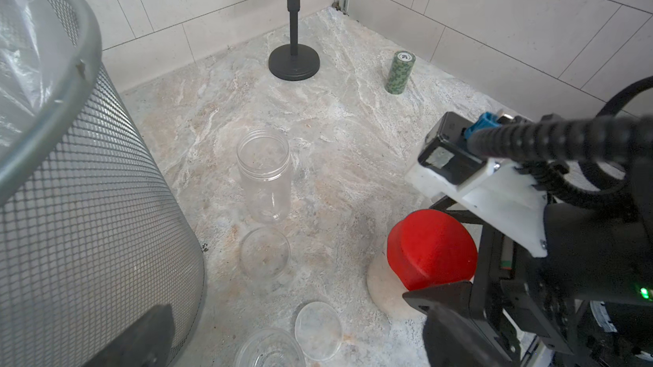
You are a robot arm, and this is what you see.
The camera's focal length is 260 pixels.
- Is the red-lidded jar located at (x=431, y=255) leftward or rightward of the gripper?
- Right.
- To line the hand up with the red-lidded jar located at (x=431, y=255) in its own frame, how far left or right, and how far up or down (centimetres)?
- Right: 12.0 centimetres and down: 8.7 centimetres.
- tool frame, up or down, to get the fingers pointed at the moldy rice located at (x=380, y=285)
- Down.
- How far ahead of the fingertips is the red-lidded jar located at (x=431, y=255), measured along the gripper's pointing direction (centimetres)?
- About 11.3 centimetres.
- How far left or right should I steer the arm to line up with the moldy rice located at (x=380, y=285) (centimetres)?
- Right: 9.1 centimetres.
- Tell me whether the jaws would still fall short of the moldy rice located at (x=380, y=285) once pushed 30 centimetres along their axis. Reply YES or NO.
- NO.
